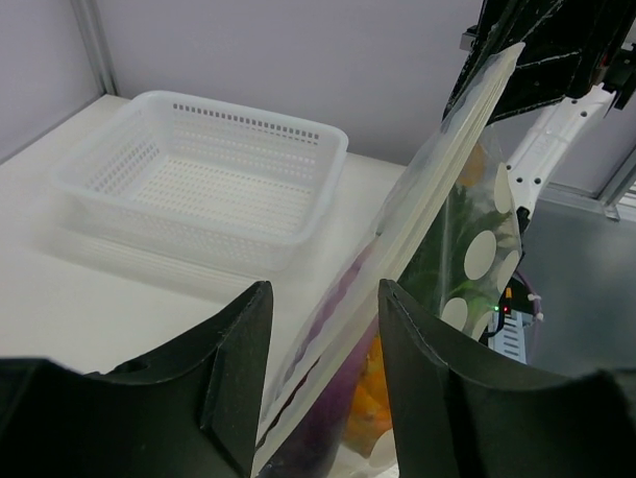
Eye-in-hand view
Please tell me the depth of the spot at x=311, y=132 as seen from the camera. approx. 63.9 cm
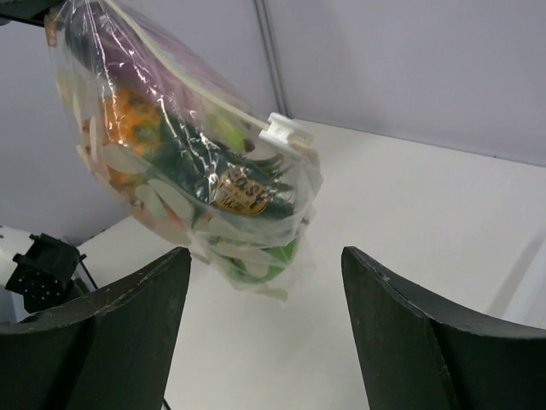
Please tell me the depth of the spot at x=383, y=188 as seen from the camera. approx. 65.6 cm
